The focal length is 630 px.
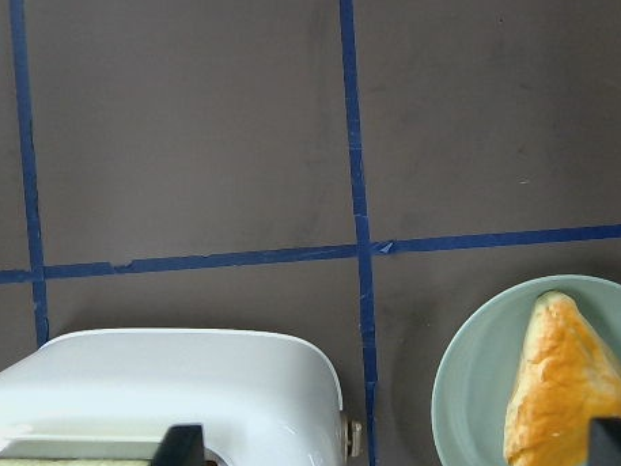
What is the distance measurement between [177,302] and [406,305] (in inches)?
6.87

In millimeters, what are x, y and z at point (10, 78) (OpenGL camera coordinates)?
(-223, 115, -476)

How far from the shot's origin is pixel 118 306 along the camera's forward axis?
0.49 meters

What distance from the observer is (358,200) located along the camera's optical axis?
47.5 centimetres

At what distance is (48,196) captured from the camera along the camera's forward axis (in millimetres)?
484

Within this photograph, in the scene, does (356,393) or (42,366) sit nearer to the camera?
(42,366)

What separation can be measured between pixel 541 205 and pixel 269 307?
221 millimetres

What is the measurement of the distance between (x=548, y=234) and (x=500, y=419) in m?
0.15

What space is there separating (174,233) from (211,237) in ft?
0.09

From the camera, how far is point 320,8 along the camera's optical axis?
0.46 meters

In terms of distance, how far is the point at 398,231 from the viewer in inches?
18.73

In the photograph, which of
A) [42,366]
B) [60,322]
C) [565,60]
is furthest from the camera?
[60,322]

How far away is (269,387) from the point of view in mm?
360

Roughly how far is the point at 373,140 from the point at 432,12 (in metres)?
0.10

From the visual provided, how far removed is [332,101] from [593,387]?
0.28m

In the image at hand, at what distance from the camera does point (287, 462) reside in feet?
1.08

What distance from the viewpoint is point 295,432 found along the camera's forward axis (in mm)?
335

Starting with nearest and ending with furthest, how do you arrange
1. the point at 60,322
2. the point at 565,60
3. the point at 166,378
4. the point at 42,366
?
the point at 166,378 < the point at 42,366 < the point at 565,60 < the point at 60,322

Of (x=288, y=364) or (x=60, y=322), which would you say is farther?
(x=60, y=322)

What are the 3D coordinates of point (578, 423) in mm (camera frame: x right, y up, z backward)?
(187, -133, -435)

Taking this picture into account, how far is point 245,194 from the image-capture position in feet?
1.57

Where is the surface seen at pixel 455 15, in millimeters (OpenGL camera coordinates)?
(109, 163, -458)
